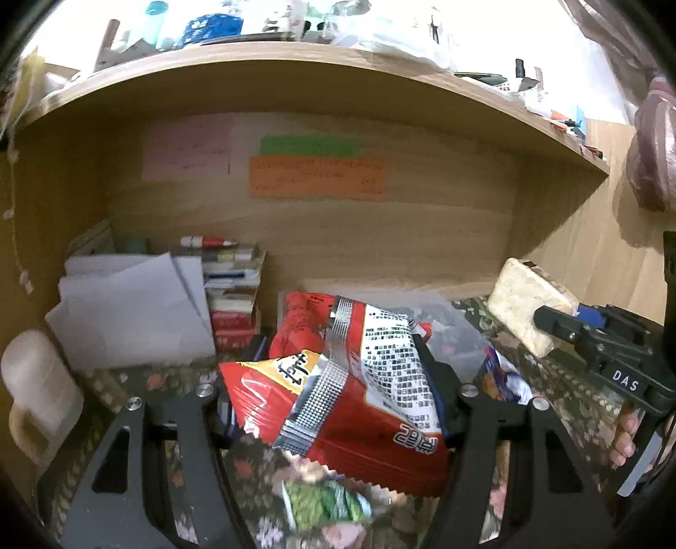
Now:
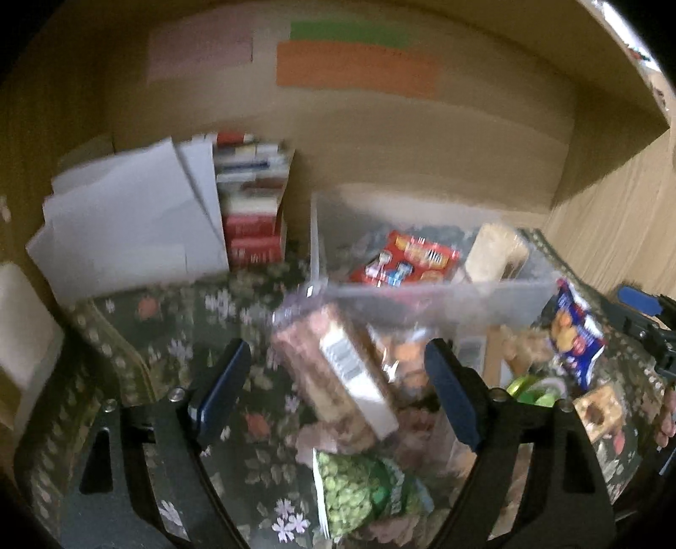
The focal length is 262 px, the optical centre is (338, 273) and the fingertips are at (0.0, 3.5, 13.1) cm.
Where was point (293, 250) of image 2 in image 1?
[266, 334]
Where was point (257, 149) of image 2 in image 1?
[234, 256]
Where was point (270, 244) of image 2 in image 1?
[247, 333]
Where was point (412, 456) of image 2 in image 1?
[358, 487]
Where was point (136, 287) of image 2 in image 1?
[143, 364]
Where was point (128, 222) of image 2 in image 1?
[135, 313]
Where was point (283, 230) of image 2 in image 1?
[258, 318]
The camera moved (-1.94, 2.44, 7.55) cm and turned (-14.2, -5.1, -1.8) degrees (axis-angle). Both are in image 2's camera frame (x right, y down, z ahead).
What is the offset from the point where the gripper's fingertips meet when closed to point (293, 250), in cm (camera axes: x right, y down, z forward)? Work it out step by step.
Same point in image 1: (266, 334)
Lens distortion: too large to triangulate
Depth: about 32.6 cm
Right of the camera: about -5.7 cm
Down from the camera: about -3.0 cm
Offset = (right, down, depth) - fingertips = (-5.7, -3.0, 32.6) - (0.0, 3.5, 13.1) = (-5.7, -6.5, 19.5) cm
If I closed now, would that point be between the fingertips? no
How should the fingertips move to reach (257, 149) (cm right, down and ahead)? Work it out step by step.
Same point in image 1: (234, 256)
Lens distortion: too large to triangulate
Depth: about 25.5 cm
Right of the camera: about -9.0 cm
Down from the camera: about -13.7 cm
Offset = (right, down, depth) - fingertips = (-9.0, -13.7, 25.5) - (0.0, 3.5, 13.1) = (-9.0, -17.2, 12.4) cm
If I closed now, would that point be between the fingertips? no
